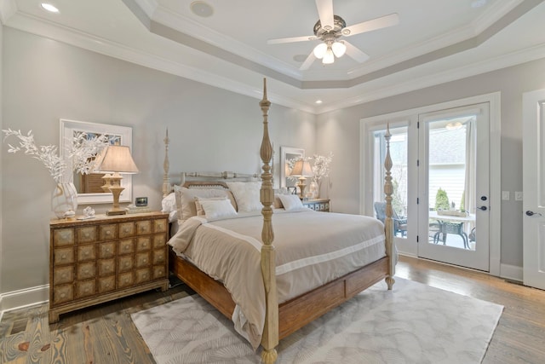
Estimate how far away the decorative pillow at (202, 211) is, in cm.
296.2
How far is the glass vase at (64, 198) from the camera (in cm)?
244.7
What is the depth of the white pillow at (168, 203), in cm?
317.2
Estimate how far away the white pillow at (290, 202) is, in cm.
381.5
